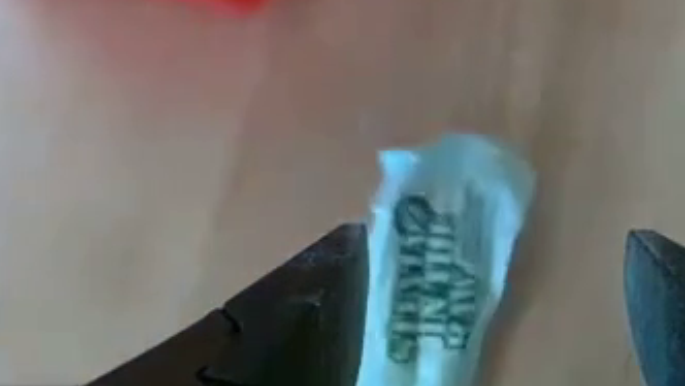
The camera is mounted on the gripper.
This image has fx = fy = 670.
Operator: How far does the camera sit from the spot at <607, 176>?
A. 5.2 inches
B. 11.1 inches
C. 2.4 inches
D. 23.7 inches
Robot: A.
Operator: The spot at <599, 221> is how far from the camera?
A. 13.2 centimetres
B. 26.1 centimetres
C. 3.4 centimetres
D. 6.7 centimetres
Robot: A.
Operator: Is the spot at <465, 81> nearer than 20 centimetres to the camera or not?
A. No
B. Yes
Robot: B.
